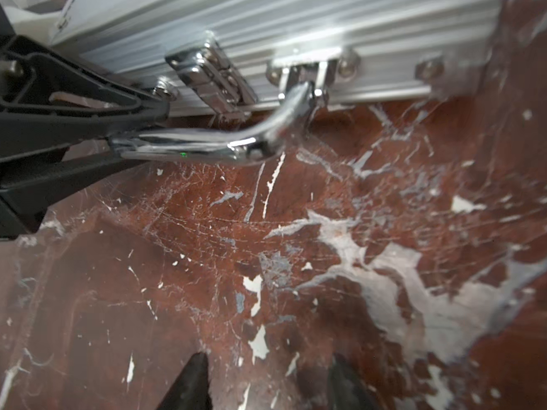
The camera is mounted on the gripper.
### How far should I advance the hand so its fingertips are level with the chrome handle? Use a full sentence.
In the pointing direction, the distance still to close between the jaws and the chrome handle is 1.1 inches.

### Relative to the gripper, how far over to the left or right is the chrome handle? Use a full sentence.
To be in line with the chrome handle, the fingertips should slide 0.2 inches to the left.

